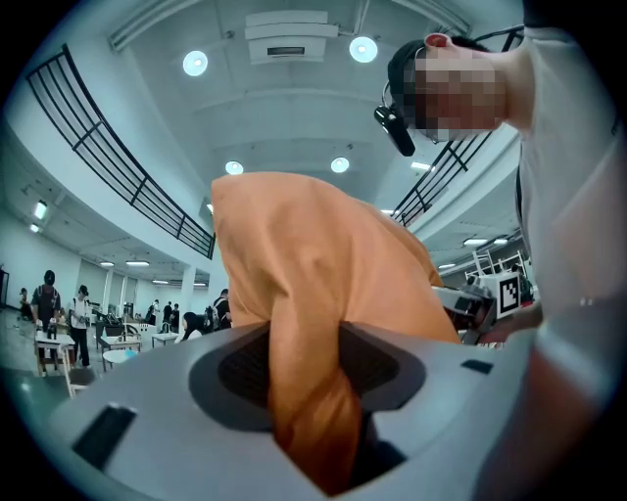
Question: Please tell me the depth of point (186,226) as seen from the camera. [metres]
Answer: That's 3.526 m.

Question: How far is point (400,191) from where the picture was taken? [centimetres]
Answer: Looks like 610.4 cm.

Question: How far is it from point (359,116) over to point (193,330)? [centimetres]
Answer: approx 610.5 cm

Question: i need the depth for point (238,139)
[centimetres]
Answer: Point (238,139) sits about 376.0 cm away.

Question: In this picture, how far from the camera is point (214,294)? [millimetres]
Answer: I'd say 4011 mm.

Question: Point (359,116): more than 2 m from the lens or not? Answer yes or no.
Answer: yes

